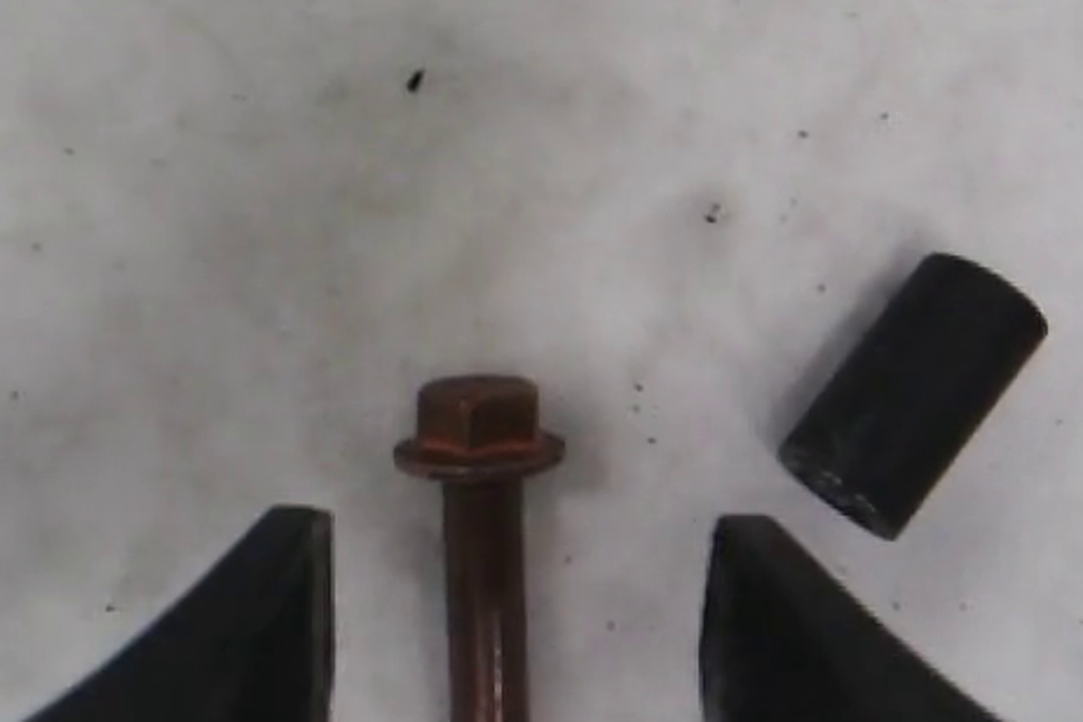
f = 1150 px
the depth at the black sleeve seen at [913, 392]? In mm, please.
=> Roughly 143 mm.
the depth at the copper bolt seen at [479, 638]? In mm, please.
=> Roughly 139 mm.
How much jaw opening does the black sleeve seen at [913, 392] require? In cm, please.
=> 2 cm, roughly.
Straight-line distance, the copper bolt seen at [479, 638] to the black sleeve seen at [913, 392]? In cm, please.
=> Just about 6 cm.
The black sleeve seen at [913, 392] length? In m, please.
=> It comes to about 0.04 m.
